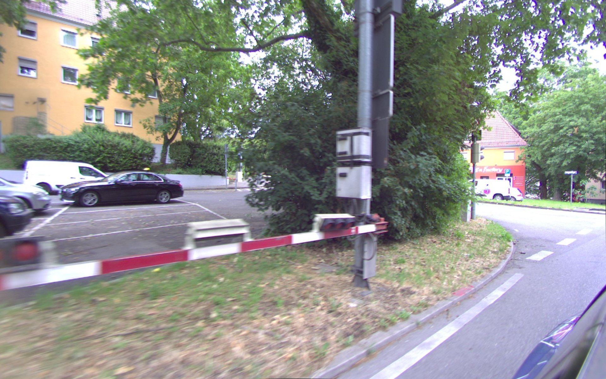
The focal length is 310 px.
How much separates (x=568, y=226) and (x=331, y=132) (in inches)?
432

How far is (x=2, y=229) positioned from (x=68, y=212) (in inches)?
224

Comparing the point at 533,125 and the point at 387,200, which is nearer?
the point at 387,200

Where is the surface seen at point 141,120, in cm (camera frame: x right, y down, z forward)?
(-1386, -552, 2765)

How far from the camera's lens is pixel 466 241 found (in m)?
7.19

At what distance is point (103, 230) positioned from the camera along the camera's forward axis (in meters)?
8.04

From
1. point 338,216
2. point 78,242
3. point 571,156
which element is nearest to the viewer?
point 338,216

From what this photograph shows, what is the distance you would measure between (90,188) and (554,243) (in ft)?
51.8

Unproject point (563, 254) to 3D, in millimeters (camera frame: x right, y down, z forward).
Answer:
(6044, 1497, 7147)

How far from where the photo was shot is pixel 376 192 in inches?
258

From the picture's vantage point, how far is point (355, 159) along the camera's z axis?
3.89 metres

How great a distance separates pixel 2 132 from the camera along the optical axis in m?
21.1

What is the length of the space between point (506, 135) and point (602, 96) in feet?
31.5

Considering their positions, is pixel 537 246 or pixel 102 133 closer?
pixel 537 246

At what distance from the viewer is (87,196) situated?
1245 cm

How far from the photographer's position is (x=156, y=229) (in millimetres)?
8412

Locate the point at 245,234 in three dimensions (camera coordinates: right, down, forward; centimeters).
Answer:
(-142, 122, 822)

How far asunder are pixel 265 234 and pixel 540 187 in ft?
229

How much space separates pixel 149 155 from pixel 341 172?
72.1ft

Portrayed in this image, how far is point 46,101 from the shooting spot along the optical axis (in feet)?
77.0

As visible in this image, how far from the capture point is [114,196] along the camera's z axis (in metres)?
13.1

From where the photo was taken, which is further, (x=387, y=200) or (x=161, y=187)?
(x=161, y=187)

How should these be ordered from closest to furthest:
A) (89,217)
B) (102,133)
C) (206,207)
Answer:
(89,217)
(206,207)
(102,133)
